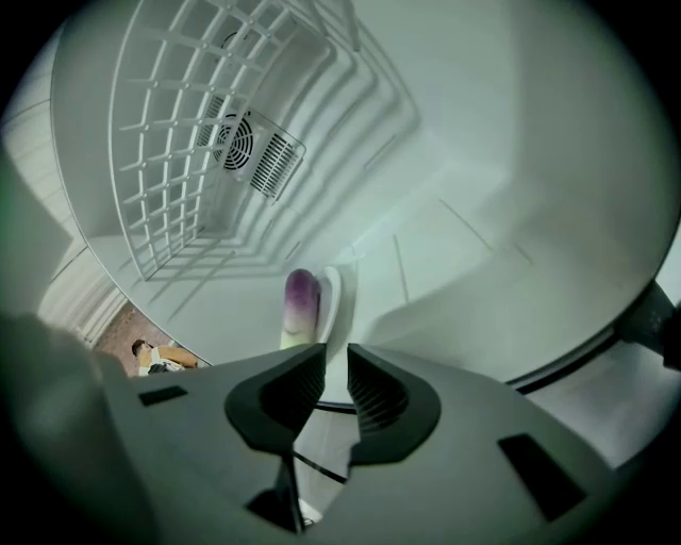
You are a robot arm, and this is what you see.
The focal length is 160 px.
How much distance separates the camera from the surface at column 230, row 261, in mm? 264 mm
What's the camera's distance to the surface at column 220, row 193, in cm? 22.1 cm
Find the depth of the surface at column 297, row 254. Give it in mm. 284 mm
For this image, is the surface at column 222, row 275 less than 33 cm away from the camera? yep
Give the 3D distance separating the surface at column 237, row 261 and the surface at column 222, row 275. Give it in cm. 4.1 cm
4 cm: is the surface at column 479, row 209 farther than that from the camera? yep
